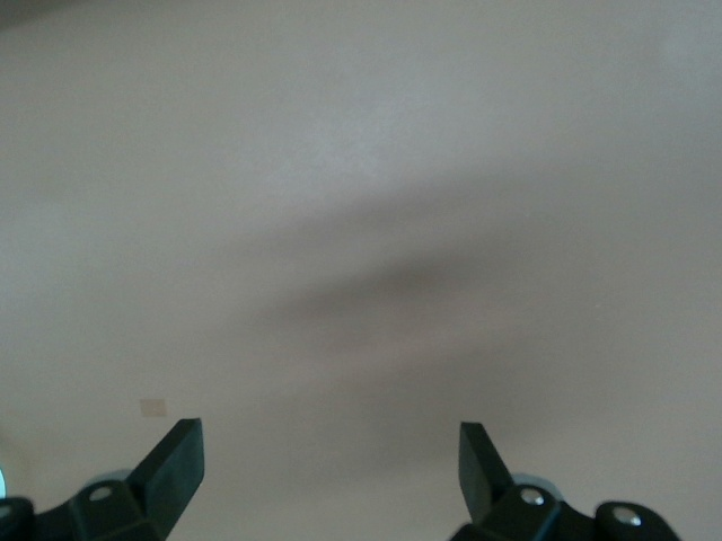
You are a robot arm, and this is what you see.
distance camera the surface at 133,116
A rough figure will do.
45 centimeters
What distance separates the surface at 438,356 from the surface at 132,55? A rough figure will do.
45 centimeters
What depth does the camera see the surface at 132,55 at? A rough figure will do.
44 centimeters
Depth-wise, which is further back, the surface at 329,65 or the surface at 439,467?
the surface at 439,467
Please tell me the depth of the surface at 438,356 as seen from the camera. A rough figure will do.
50 centimeters
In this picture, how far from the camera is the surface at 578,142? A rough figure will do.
45 centimeters
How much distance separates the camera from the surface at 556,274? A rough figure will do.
48 centimeters
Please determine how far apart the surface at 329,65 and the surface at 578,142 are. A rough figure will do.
27 centimeters
